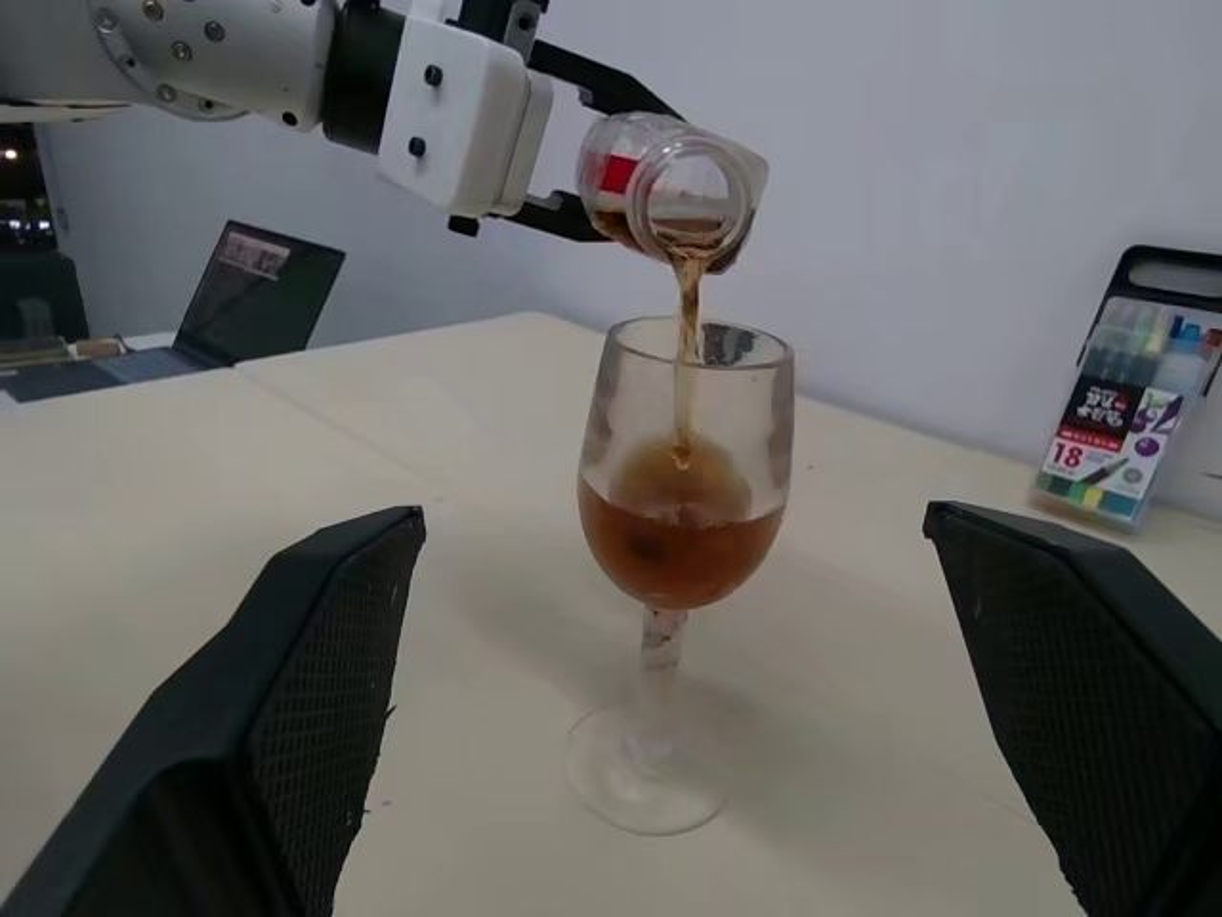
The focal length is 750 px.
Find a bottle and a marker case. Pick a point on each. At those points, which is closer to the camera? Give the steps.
Bottle: at (669, 180), depth ≈ 22.2 cm
Marker case: at (1125, 392), depth ≈ 50.2 cm
Depths: 22.2 < 50.2
Closer: bottle
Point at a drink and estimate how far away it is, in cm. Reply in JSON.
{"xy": [680, 535], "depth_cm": 22.5}
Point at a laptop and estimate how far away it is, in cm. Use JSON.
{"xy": [239, 287], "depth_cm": 111.0}
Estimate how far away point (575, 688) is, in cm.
32.6
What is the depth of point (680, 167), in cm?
22.1
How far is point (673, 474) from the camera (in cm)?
22.1
